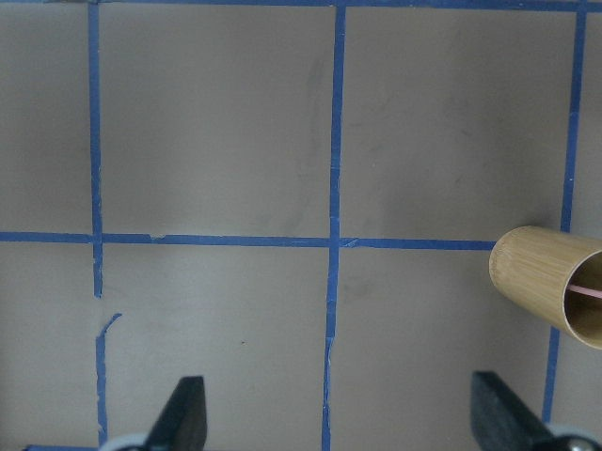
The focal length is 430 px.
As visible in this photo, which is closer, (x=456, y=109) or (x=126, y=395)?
(x=456, y=109)

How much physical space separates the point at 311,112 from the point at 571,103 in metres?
0.259

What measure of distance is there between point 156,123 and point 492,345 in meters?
0.418

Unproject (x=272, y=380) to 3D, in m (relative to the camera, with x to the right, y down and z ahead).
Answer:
(-0.037, 0.169, 0.467)

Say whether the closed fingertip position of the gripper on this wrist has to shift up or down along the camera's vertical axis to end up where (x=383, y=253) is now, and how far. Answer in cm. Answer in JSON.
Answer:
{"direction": "up", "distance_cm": 2.8}

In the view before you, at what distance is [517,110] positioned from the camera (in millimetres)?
433

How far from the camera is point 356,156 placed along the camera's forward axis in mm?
439

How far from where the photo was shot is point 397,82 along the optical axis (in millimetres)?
430

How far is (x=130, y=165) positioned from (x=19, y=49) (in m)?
0.156

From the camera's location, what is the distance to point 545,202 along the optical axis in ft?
1.455

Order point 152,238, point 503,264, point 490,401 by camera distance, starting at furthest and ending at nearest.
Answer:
point 152,238, point 503,264, point 490,401

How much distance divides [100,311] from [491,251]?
0.414 m

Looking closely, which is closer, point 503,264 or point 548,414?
point 503,264

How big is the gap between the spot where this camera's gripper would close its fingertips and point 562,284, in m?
0.245

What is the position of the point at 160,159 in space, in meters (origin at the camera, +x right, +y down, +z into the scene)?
(-0.148, -0.064, 0.440)

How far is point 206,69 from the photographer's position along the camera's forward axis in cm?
42.9

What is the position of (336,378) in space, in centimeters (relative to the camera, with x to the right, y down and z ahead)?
(3.2, 16.7, 46.6)

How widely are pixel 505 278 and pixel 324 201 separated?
18.9 cm

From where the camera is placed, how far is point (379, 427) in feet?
1.550

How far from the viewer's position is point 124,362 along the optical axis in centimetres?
46.5

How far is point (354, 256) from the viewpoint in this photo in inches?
17.74

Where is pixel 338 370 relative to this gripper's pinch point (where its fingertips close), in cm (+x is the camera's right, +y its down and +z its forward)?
(2.3, 9.9, 30.5)

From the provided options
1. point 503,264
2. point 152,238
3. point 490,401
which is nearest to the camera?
point 490,401

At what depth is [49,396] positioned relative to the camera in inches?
18.52

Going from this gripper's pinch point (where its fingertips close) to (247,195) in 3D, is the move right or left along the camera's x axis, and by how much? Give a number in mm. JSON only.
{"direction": "left", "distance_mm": 71}

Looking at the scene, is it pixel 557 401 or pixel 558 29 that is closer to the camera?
pixel 558 29

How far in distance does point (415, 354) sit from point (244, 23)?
0.381 meters
